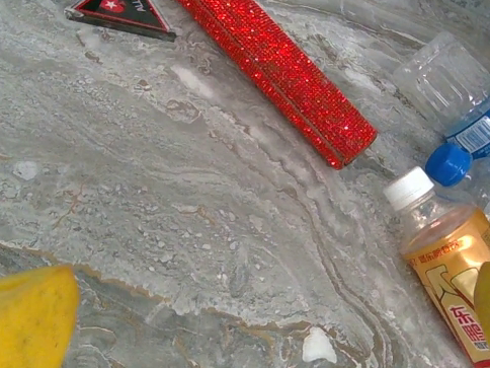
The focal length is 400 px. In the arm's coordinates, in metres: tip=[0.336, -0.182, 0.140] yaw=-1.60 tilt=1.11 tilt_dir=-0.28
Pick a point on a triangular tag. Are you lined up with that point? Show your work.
Triangular tag: at (126, 2)
Where the gripper would land if lowered straight down: (154, 346)
Error right in the picture ≈ -0.057 m
Error up in the picture ≈ 0.201 m
Picture right, in the arm's axes = (cos(yaw), sin(yaw)) = (cos(-1.60), sin(-1.60)) = (-0.029, -1.000)
Picture up, in the arm's axes = (-sin(yaw), cos(yaw)) = (1.000, -0.029)
Move = error right × picture right + error up × picture up = -0.057 × (-0.029, -1.000) + 0.201 × (1.000, -0.029) = (0.203, 0.051) m
Goal = tip + move = (0.336, -0.182) + (0.203, 0.051) = (0.539, -0.131) m
Length of the move = √(0.203² + 0.051²) = 0.209 m
Lined up (within 0.02 m)? 0.209 ≥ 0.02, so no
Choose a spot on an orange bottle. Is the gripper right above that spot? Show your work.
Orange bottle: at (451, 263)
Where the gripper would land if lowered straight down: (154, 346)
Error right in the picture ≈ 0.154 m
Error up in the picture ≈ 0.048 m
Picture right, in the arm's axes = (cos(yaw), sin(yaw)) = (cos(-1.60), sin(-1.60)) = (-0.029, -1.000)
Picture up, in the arm's axes = (-sin(yaw), cos(yaw)) = (1.000, -0.029)
Move = error right × picture right + error up × picture up = 0.154 × (-0.029, -1.000) + 0.048 × (1.000, -0.029) = (0.044, -0.155) m
Goal = tip + move = (0.336, -0.182) + (0.044, -0.155) = (0.380, -0.337) m
Length of the move = √(0.044² + (-0.155)²) = 0.161 m
Lined up (within 0.02 m)? 0.161 ≥ 0.02, so no
